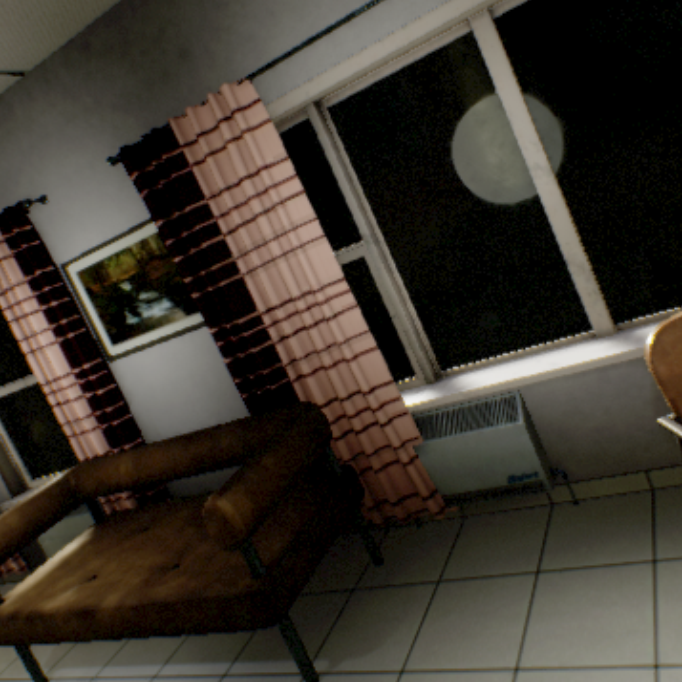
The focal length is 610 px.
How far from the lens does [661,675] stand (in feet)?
6.82

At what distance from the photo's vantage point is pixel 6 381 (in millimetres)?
5201

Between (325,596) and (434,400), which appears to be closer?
(434,400)

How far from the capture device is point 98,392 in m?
4.15

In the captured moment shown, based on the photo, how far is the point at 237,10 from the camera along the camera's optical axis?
2917mm

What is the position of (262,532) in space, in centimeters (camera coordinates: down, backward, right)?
(88, -311, -36)

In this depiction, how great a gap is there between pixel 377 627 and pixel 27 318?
2933 mm

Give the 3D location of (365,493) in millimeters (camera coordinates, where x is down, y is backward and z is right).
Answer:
(812, -3498, 155)

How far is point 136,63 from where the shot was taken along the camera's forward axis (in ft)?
10.8

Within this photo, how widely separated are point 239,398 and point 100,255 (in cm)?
127

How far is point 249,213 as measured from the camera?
126 inches

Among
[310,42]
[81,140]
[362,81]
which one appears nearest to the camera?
[310,42]

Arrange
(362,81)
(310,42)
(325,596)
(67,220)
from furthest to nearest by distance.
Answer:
1. (67,220)
2. (325,596)
3. (362,81)
4. (310,42)

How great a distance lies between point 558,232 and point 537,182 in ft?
0.84

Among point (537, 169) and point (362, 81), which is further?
point (362, 81)

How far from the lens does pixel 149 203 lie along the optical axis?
340 centimetres

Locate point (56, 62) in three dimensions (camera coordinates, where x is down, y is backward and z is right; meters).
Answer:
(-1.65, -3.54, -1.65)

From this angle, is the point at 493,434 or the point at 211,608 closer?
the point at 211,608

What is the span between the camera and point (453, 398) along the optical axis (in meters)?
3.11

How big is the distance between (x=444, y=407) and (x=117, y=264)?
7.26 feet

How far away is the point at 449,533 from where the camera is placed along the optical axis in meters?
3.39

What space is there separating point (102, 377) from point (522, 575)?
9.25ft

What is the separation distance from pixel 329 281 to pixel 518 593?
166cm
